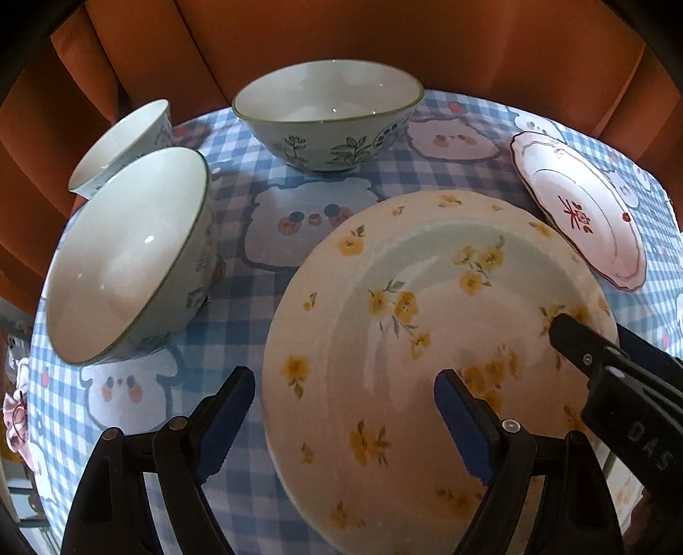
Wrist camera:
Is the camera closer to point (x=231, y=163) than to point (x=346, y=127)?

No

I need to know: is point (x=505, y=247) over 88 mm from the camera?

Yes

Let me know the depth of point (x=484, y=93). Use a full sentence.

Along the camera's viewing axis, point (x=484, y=93) is 255 mm out.

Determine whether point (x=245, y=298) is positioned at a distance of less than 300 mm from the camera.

Yes

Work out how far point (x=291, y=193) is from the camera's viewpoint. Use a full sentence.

Along the camera's viewing axis, point (x=291, y=193) is 187 mm out.

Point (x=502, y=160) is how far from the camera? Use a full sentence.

Point (x=502, y=160) has a depth from the camera of 206 mm.

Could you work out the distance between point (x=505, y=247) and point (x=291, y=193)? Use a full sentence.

Taking depth into account, point (x=505, y=247) and point (x=291, y=193) are 148 mm apart.

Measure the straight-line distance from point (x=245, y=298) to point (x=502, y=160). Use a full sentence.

The 3D distance between point (x=245, y=298) and point (x=502, y=160) comes to 257 mm.

